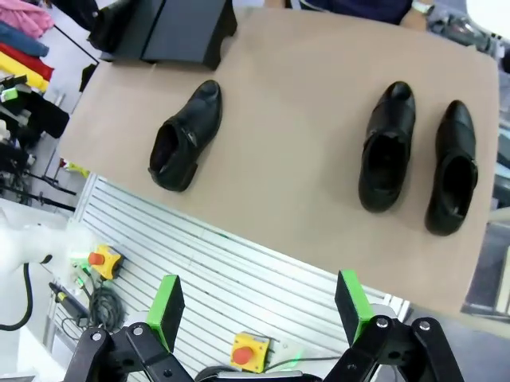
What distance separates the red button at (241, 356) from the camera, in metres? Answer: 0.543 metres.
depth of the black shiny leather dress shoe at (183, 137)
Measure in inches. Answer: 21.8 inches.
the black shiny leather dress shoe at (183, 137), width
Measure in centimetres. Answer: 10.0 centimetres.
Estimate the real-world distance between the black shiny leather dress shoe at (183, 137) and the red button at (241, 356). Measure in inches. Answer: 18.3 inches.
